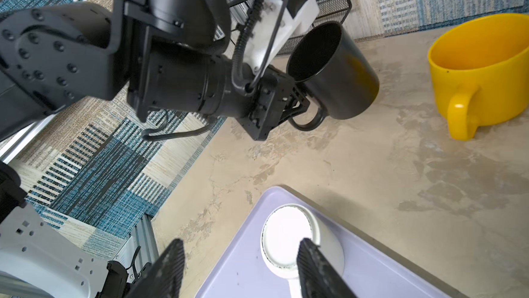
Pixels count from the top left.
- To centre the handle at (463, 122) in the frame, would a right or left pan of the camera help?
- right
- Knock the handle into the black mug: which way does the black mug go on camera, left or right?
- left
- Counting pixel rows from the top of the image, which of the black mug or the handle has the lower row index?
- the black mug
